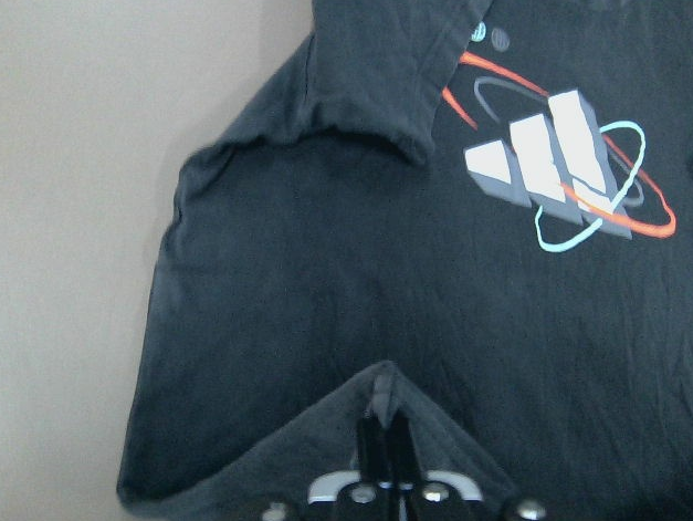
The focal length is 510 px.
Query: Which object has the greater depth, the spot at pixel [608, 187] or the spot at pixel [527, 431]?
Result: The spot at pixel [608, 187].
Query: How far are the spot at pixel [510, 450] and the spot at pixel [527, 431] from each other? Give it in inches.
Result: 0.7 in.
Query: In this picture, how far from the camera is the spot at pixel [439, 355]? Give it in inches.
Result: 11.8 in.
